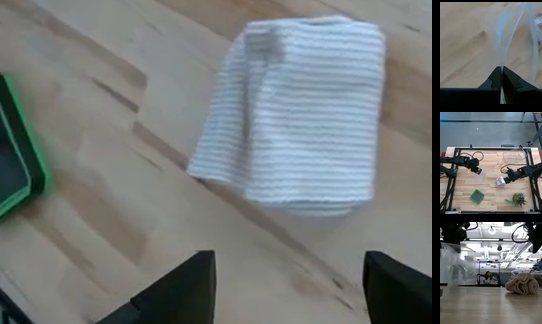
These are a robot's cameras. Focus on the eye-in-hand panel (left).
Where do I need to move, side to side and up and down, to be pointing at the roll @ (294, 112)? (Unit: meters)
0.007 metres to the right, 0.030 metres up
What's the camera depth reading for the roll @ (294, 112)? (Unit: meters)
0.176 metres
